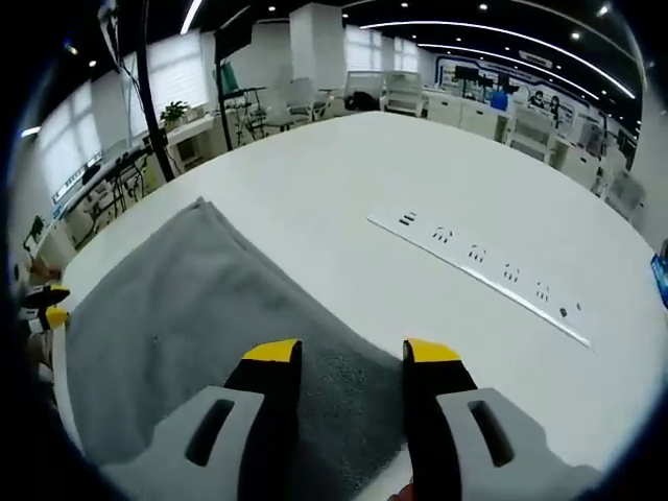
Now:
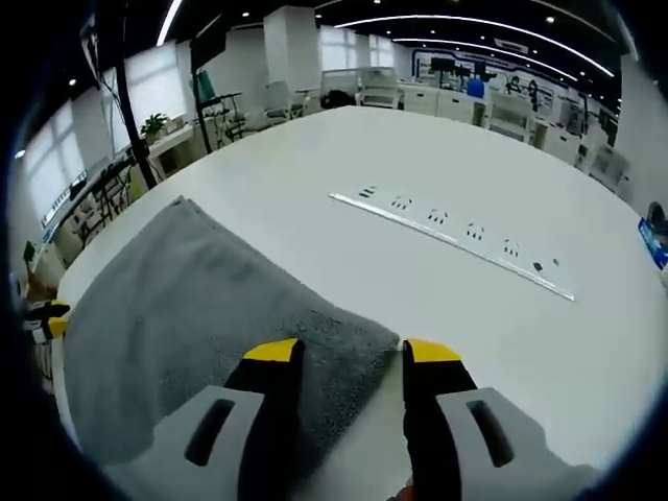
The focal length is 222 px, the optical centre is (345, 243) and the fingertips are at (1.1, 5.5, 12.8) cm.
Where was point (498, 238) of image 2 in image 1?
[531, 281]
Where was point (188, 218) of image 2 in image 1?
[208, 225]
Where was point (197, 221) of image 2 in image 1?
[218, 229]
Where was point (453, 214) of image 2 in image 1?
[490, 251]
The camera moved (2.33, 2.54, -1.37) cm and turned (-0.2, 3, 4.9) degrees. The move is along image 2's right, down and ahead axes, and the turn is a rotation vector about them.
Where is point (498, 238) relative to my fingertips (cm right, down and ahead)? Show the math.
In image 1: (531, 281)
Lens distortion: too large to triangulate
Depth by eye ≈ 18.2 cm
Right of the camera ≈ 15.2 cm
Down from the camera ≈ -0.5 cm
From the fingertips = (right, down, depth) - fingertips = (15.2, -0.5, 18.2) - (1.1, 5.5, 12.8) = (14.1, -6.0, 5.4) cm
If I closed now, would that point be between the fingertips? no
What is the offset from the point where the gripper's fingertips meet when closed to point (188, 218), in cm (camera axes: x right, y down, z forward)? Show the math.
In image 1: (208, 225)
Lens distortion: too large to triangulate
Depth by eye ≈ 24.2 cm
Right of the camera ≈ -21.2 cm
Down from the camera ≈ -3.3 cm
From the fingertips = (right, down, depth) - fingertips = (-21.2, -3.3, 24.2) - (1.1, 5.5, 12.8) = (-22.3, -8.8, 11.4) cm
If I closed now, would that point be between the fingertips? no
